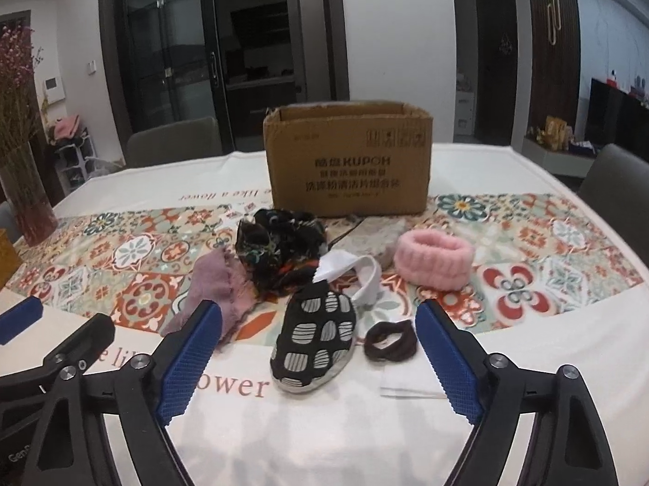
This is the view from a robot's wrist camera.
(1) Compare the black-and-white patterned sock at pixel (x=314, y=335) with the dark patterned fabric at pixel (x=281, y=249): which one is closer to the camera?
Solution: The black-and-white patterned sock
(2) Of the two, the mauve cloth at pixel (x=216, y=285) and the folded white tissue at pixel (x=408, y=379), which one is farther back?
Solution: The mauve cloth
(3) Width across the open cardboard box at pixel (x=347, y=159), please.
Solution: Approx. 229 mm
